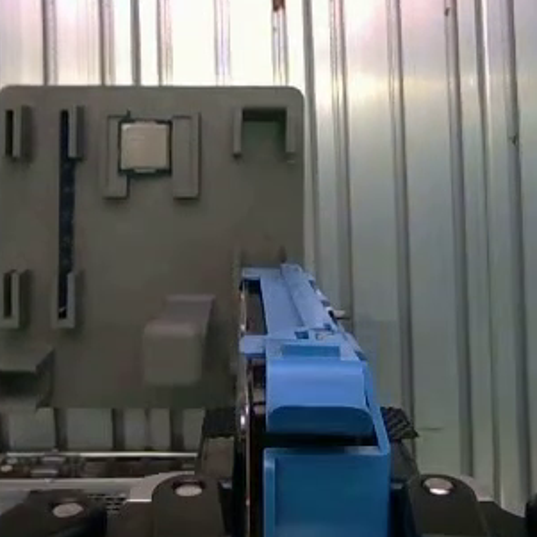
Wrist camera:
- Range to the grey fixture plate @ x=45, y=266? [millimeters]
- roughly 476 mm
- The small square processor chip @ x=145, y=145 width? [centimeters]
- roughly 3.3 cm
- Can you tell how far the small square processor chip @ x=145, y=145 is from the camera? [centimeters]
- roughly 47.1 cm
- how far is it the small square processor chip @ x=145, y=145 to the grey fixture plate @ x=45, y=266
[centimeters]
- roughly 10.6 cm
